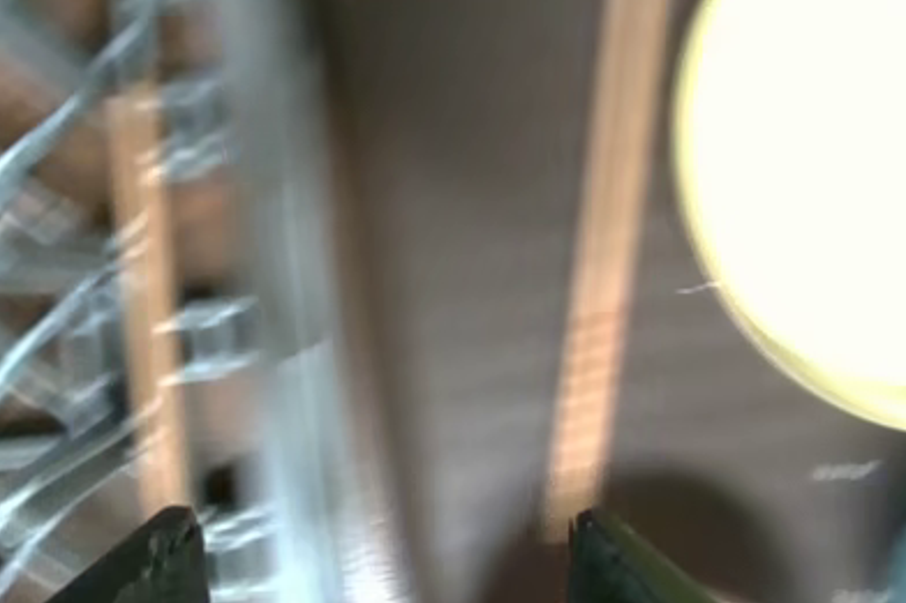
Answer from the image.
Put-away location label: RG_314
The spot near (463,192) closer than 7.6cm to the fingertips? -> no
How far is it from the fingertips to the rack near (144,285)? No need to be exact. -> Looks like 14cm.
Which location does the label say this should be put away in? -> The label says it should go in RG_314.
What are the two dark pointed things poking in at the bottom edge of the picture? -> They are the tips of the gripper's fingers.
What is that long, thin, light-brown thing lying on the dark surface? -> A wooden-looking stick
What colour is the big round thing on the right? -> It is a very pale yellow, almost white.
